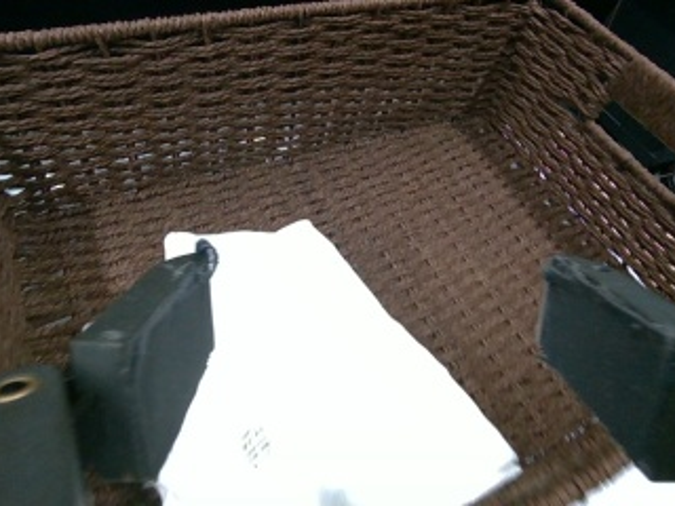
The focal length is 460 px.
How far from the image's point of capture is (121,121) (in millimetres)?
260

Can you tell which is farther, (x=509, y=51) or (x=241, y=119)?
(x=509, y=51)

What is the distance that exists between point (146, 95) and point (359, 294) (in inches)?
6.57

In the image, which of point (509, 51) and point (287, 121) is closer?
point (287, 121)

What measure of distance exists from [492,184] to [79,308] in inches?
11.75

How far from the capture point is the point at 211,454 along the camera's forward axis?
22.0 centimetres

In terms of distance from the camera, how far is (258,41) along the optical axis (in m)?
0.26

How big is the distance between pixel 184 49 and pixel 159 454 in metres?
0.23

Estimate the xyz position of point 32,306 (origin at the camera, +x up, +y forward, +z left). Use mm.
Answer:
(-30, 254, 170)

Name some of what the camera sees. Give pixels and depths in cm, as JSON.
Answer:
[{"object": "basket floor", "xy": [420, 199], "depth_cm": 34.0}, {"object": "cloth", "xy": [315, 348], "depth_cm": 25.8}]

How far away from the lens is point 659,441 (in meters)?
0.07

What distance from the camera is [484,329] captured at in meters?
0.28

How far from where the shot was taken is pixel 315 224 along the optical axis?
31.3 cm

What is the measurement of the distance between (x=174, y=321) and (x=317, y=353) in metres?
0.19

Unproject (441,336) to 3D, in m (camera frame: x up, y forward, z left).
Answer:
(-0.050, 0.278, -0.063)

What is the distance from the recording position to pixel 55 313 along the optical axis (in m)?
0.25

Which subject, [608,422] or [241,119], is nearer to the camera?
[608,422]

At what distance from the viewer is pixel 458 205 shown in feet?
1.12
